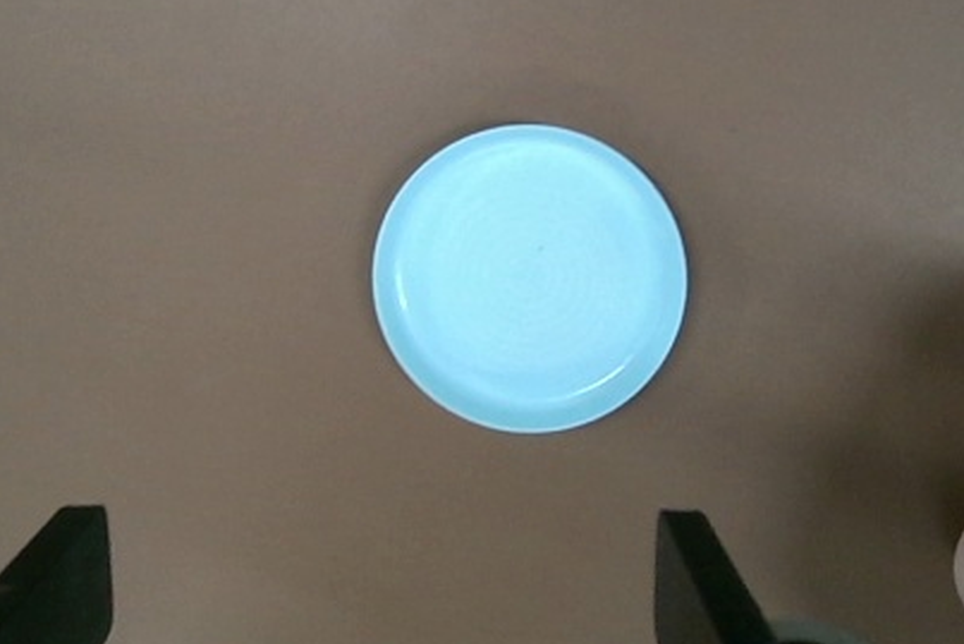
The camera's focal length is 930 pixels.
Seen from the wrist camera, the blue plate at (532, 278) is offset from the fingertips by 6.5cm to the right.
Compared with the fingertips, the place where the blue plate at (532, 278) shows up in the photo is higher.
